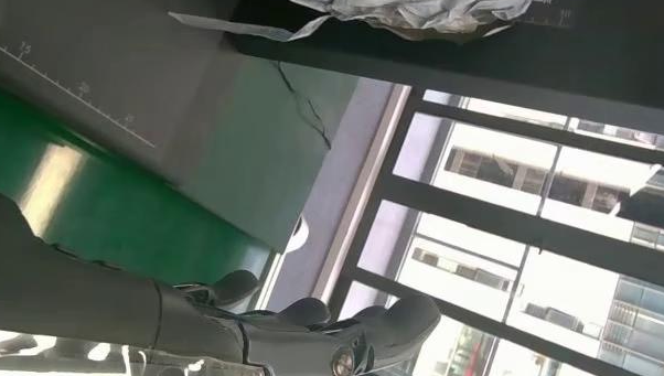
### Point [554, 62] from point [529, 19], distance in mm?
Close to 40 millimetres.

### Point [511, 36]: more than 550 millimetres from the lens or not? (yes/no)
No.

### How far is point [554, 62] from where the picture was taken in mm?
Close to 337 millimetres.

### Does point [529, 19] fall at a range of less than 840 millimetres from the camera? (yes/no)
Yes.

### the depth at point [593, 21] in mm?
It's 336 millimetres away.

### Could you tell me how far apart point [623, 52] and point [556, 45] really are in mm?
Close to 41 millimetres.

